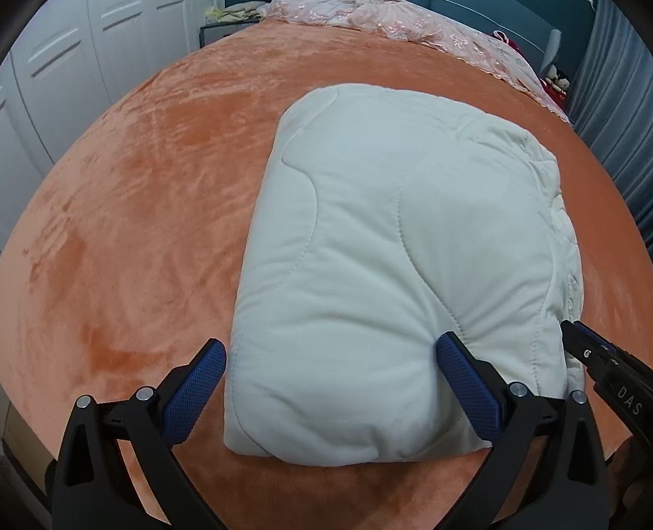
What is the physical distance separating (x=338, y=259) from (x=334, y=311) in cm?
2.3

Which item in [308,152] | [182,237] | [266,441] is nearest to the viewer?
[266,441]

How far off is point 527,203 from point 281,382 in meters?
0.18

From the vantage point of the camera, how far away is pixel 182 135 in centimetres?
26.2

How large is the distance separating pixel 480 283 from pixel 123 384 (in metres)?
0.23

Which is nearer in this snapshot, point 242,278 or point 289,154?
point 242,278

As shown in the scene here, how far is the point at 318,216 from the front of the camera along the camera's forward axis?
0.12m

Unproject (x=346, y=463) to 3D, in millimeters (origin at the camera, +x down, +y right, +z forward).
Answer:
(85, 8, 86)

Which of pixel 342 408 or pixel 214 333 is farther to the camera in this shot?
pixel 214 333

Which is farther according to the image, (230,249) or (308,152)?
(230,249)

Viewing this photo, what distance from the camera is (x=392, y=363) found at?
9.7 cm

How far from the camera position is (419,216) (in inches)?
4.68

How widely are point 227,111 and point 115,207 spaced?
0.20 meters

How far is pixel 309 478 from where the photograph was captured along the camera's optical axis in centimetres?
11.6

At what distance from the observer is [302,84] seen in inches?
14.33

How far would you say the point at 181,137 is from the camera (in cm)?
25.9

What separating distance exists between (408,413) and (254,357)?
0.07 m

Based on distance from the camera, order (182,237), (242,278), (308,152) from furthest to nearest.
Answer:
(182,237)
(308,152)
(242,278)

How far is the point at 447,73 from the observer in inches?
21.82

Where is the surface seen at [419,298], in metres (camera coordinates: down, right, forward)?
(0.015, 0.041, 0.108)

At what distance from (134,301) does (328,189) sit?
166mm

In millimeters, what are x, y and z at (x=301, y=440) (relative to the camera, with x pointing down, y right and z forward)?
(70, -10, 85)

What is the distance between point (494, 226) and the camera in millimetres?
116
